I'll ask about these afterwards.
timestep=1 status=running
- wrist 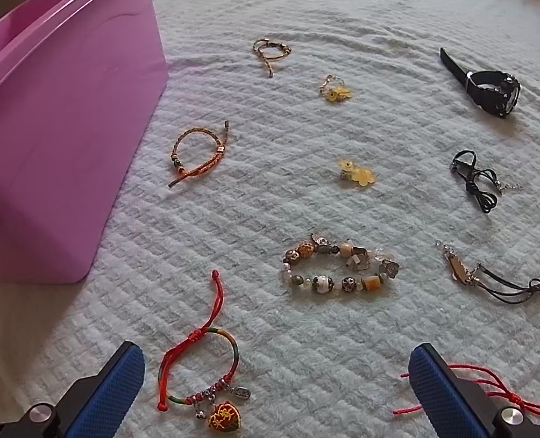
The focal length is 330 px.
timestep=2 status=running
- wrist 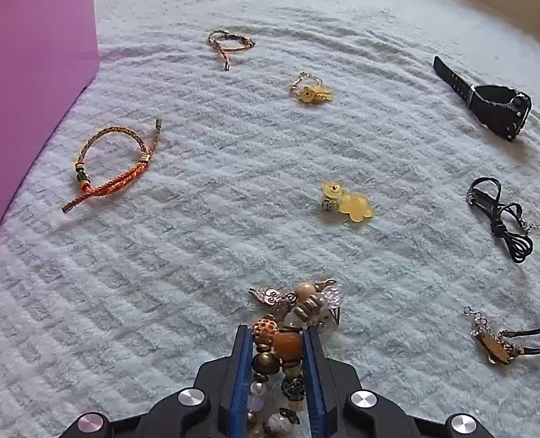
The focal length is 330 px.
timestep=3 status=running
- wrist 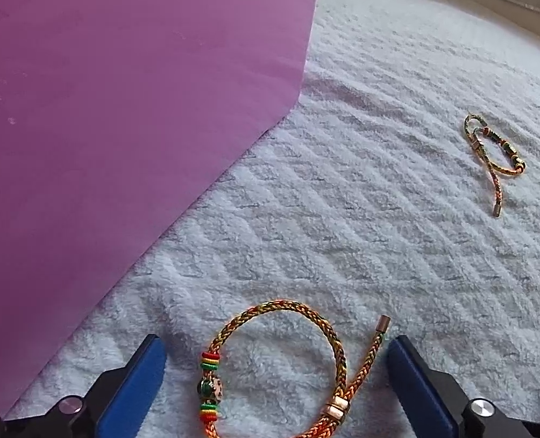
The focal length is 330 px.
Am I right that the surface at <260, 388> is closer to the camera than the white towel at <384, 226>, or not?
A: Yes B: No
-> A
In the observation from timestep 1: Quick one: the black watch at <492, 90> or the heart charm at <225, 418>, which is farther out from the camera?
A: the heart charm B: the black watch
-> B
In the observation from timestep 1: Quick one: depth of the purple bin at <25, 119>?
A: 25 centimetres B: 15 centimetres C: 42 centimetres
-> B
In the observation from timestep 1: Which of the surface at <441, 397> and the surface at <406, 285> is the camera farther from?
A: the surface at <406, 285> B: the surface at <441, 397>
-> A
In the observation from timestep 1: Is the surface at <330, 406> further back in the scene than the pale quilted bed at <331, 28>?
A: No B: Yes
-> A
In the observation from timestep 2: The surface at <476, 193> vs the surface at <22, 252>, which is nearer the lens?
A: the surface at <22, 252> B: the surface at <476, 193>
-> A
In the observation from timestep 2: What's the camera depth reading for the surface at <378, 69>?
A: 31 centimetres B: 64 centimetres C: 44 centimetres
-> A
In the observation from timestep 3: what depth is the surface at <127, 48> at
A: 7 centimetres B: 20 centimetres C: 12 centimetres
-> A
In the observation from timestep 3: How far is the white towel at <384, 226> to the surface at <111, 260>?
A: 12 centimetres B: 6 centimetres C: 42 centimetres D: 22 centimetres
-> A
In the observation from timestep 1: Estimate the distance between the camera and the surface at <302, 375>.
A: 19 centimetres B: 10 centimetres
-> A
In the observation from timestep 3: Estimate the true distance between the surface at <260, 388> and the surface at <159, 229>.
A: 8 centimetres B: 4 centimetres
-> A
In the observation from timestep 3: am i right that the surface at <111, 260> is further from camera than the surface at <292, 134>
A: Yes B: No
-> B
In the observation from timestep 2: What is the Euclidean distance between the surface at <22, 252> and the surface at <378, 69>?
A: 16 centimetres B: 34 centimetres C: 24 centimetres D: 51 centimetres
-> B
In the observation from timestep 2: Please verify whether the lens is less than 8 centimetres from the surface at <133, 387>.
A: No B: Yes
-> A
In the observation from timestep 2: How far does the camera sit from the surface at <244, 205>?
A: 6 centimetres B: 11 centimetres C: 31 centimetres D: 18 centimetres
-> D
